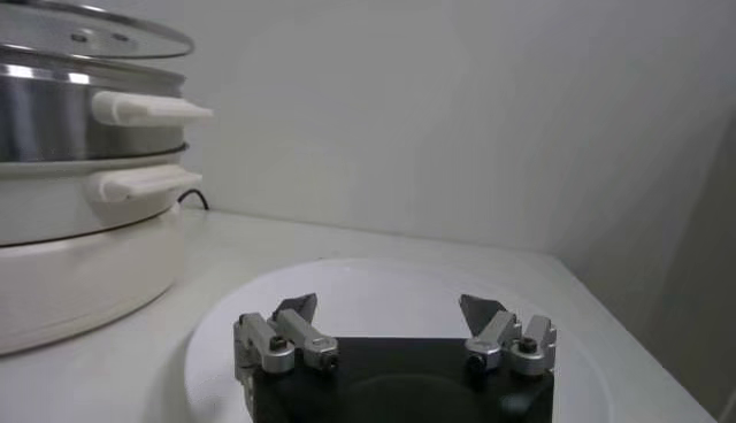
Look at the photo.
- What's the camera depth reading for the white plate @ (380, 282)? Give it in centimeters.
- about 43.7 cm
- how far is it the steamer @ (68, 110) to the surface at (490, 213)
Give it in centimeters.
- about 55.4 cm
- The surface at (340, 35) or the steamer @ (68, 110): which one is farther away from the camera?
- the surface at (340, 35)
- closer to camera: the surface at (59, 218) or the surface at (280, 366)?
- the surface at (280, 366)
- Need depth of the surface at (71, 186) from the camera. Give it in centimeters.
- about 27.4 cm
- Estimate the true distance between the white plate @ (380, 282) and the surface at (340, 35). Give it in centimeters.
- about 40.2 cm
